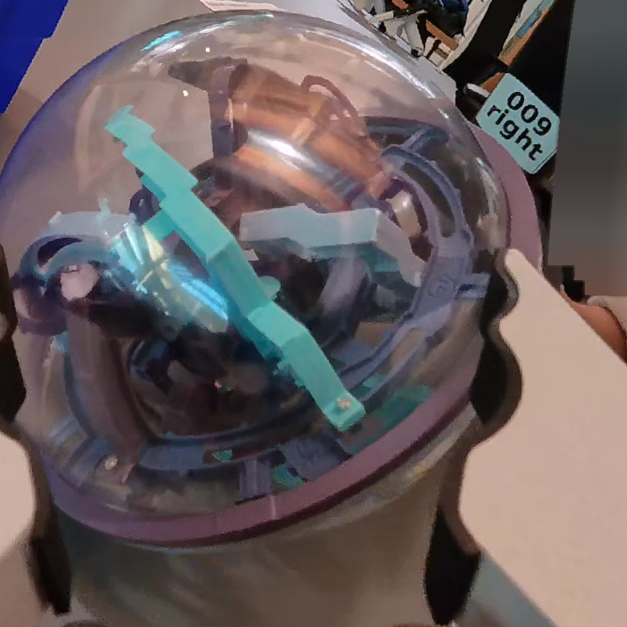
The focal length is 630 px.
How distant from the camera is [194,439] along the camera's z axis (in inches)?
5.53

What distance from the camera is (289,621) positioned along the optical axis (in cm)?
21.9

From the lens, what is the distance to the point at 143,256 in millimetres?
135

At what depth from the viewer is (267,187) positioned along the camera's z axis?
5.68 inches

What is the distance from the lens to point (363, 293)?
14.4cm

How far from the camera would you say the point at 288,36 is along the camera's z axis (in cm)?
16.7

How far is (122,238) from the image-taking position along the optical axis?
136 mm

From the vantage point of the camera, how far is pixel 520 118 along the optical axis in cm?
29.4

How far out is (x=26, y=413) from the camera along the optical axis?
0.478 feet
